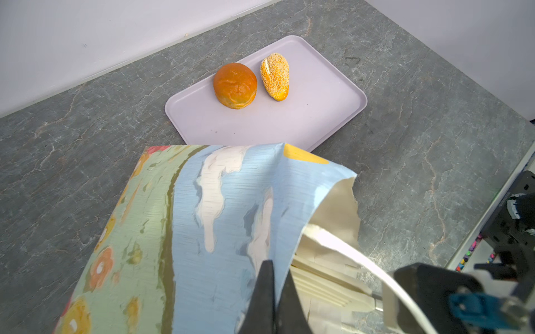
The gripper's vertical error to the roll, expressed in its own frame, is 7 cm up.
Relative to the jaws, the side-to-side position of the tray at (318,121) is 11 cm to the right.
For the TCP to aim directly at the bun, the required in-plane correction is 7 cm to the left and 5 cm up.
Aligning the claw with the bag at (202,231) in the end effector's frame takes 5 cm to the left and 3 cm down.
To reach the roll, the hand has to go right.
